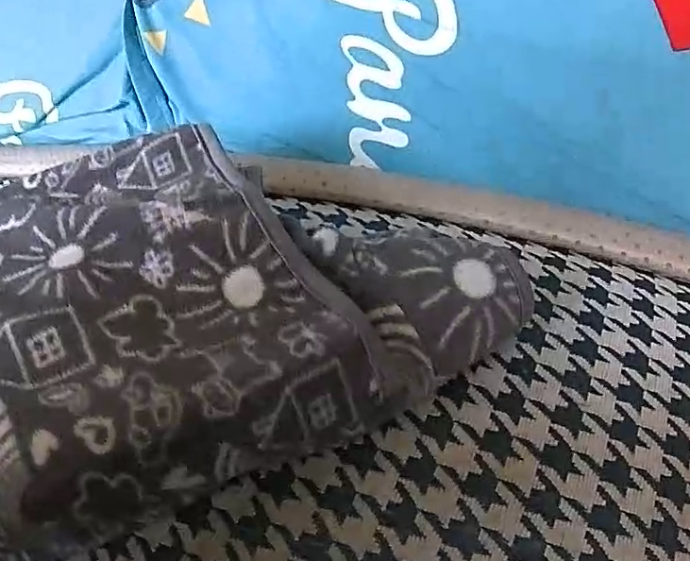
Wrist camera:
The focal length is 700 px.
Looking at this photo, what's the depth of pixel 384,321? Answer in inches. Its depth is about 10.4 in.
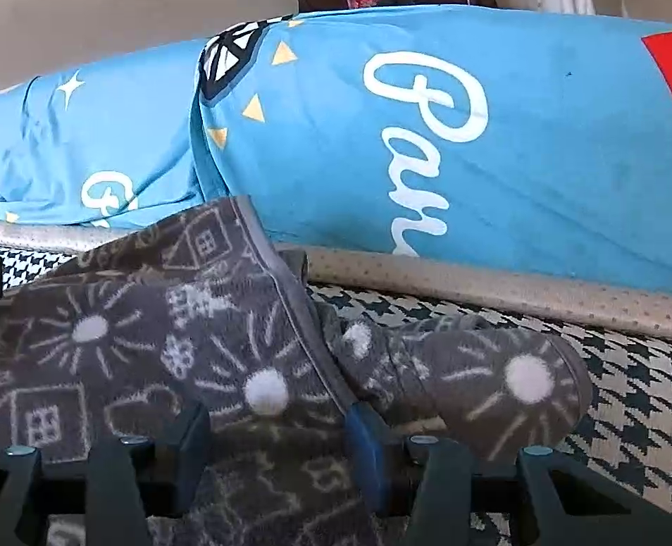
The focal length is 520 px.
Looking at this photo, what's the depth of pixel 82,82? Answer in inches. Its depth is about 17.7 in.
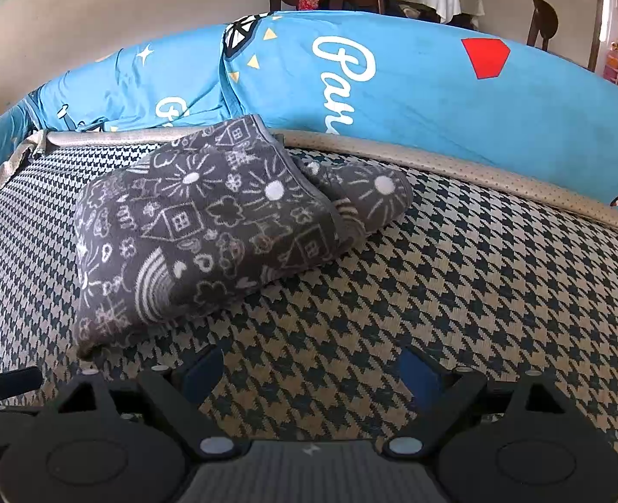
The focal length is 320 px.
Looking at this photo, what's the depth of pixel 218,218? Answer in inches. Its depth is about 9.3 in.
